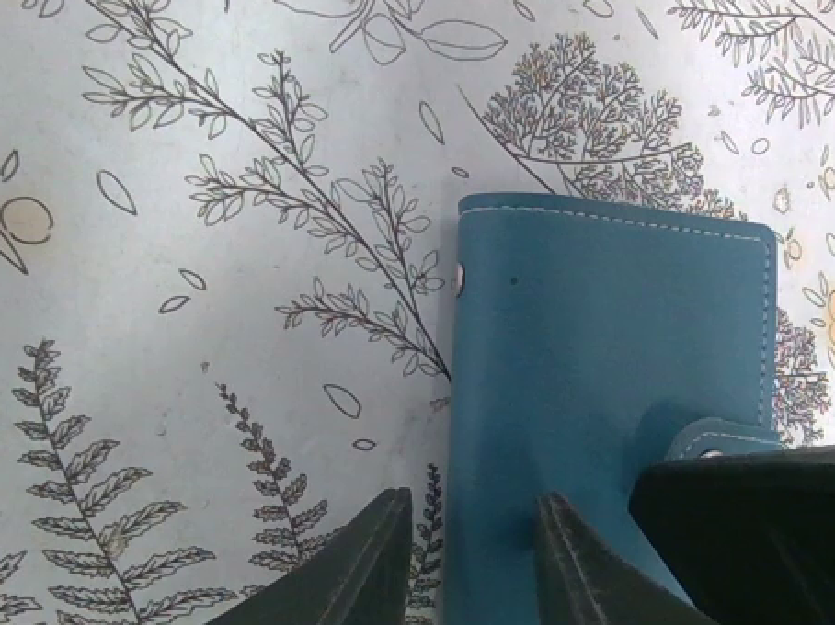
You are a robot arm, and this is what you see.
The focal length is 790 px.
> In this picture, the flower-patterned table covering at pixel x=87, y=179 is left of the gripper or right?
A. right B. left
B
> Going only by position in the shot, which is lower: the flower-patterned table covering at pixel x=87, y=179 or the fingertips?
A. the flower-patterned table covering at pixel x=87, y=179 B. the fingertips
B
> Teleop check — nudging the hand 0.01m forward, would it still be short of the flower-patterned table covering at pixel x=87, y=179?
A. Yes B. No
A
